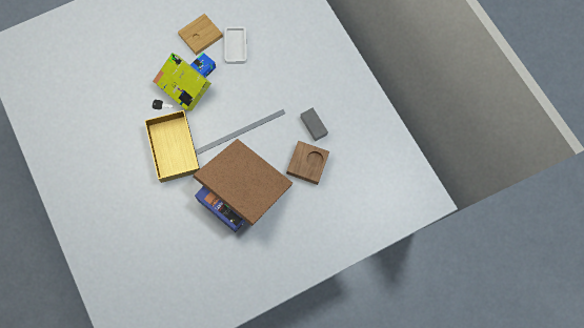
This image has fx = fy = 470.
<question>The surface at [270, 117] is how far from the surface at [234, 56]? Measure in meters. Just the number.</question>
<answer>0.189</answer>
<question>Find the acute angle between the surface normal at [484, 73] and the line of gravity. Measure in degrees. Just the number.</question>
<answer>90</answer>
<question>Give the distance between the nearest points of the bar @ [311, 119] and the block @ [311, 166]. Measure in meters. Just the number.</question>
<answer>0.020</answer>
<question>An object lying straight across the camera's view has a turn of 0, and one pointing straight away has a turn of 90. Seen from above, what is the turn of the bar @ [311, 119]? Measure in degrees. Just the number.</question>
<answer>60</answer>
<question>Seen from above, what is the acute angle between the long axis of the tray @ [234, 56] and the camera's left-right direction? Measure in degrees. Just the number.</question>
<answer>87</answer>
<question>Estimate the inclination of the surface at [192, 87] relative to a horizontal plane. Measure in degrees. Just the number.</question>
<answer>25</answer>
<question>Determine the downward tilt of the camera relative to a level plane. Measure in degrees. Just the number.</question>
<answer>73</answer>
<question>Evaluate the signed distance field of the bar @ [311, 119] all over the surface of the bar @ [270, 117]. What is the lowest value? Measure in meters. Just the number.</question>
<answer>0.037</answer>
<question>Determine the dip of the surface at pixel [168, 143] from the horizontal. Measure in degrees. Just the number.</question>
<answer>0</answer>
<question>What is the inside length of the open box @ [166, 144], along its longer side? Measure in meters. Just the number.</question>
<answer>0.146</answer>
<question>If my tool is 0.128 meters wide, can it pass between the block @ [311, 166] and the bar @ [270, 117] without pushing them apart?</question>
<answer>no</answer>
